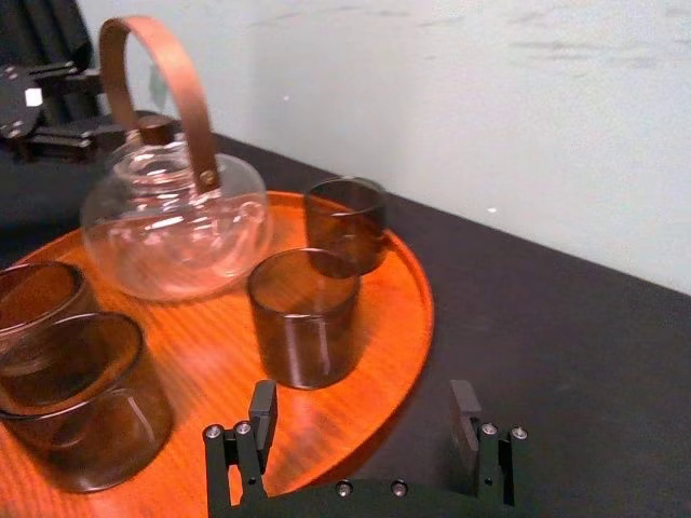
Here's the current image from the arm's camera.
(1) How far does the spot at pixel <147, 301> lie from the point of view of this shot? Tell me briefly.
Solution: Approximately 32.6 centimeters.
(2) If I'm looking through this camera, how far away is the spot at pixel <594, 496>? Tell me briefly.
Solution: Somewhere near 20.5 centimeters.
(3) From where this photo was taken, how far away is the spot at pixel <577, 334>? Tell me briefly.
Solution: Close to 29.8 centimeters.
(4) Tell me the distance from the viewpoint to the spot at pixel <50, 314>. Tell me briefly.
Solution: Close to 22.2 centimeters.
